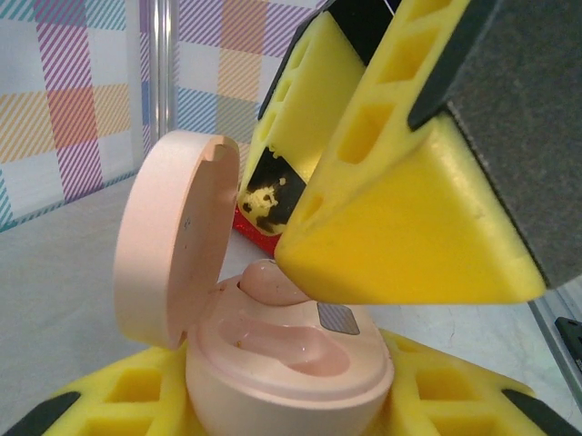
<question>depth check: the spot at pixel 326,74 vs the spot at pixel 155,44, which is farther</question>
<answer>The spot at pixel 155,44, it's more distant.</answer>
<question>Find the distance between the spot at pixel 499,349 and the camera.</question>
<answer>About 41.4 cm from the camera.</answer>
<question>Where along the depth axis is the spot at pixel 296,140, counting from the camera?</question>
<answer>The depth is 10.0 cm.</answer>
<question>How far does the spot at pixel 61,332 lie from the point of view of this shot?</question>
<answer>34.2 cm, roughly.</answer>
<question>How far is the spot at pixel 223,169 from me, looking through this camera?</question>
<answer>7.7 cm from the camera.</answer>
